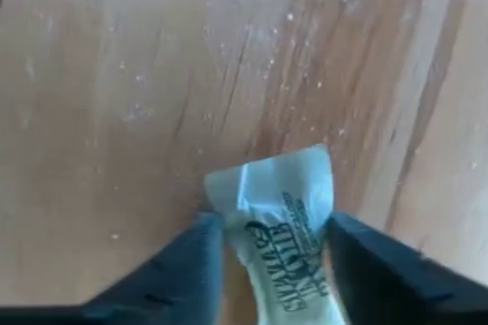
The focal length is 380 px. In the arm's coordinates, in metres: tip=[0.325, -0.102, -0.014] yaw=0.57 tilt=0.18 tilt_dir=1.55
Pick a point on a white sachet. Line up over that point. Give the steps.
White sachet: at (269, 195)
Spot straight below the gripper: (279, 224)
Gap right in the image: about -0.005 m
Gap up in the image: about 0.013 m
Image right, in the arm's axes = (cos(yaw), sin(yaw)) = (cos(0.57), sin(0.57)) = (0.842, 0.540)
Image up, in the arm's axes = (-sin(yaw), cos(yaw)) = (-0.540, 0.842)
Move = gap right * image right + gap up * image up = -0.005 * (0.842, 0.540) + 0.013 * (-0.540, 0.842) = (-0.011, 0.008) m
Goal = tip + move = (0.325, -0.102) + (-0.011, 0.008) = (0.314, -0.094) m
Length of the move = sqrt((-0.011)^2 + 0.008^2) = 0.014 m
Lined up before moving (within 0.02 m)? 0.014 < 0.02, so yes
